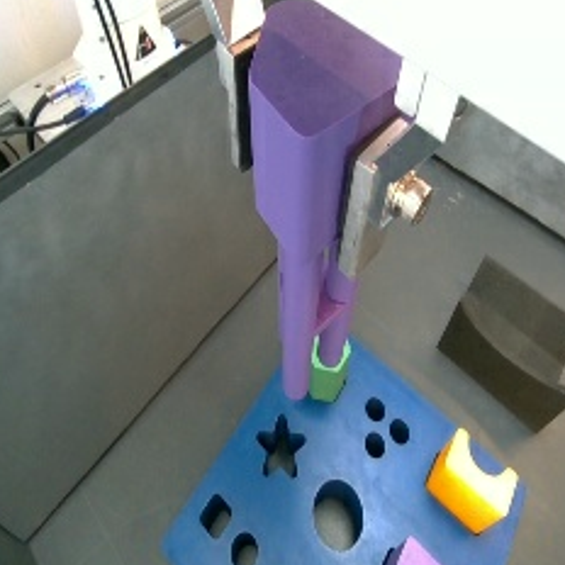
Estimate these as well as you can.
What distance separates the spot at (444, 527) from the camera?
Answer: 12.8 inches
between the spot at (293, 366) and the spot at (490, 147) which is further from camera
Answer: the spot at (490, 147)
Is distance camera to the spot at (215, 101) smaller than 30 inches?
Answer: yes
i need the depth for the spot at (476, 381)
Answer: 17.1 inches
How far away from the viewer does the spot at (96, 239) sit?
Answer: 15.3 inches
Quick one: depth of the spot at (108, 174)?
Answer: 15.5 inches
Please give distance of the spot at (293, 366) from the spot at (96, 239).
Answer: 10.9 inches
